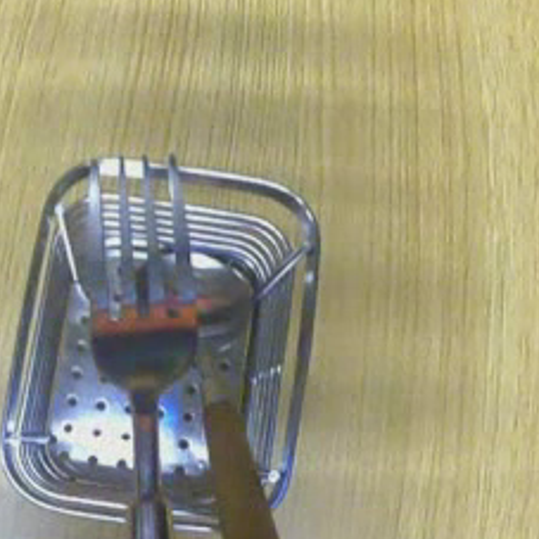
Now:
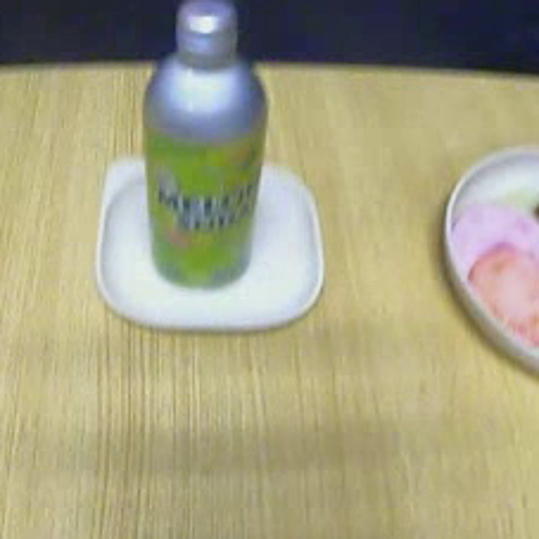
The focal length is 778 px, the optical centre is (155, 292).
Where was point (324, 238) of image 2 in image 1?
out of view
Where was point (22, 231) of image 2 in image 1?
out of view
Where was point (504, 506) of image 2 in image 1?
out of view
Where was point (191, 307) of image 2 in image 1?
out of view
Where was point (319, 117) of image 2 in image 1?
out of view
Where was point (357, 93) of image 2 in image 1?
out of view
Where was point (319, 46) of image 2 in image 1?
out of view
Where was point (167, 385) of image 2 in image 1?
out of view
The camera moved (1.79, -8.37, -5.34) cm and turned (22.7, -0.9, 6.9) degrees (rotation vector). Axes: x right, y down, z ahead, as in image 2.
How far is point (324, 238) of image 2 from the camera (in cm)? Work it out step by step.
Match in image 1: out of view, so can't triangulate
Depth by eye ~ 49.4 cm
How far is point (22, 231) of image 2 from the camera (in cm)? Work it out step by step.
Match in image 1: out of view, so can't triangulate
Depth by eye ~ 51.4 cm
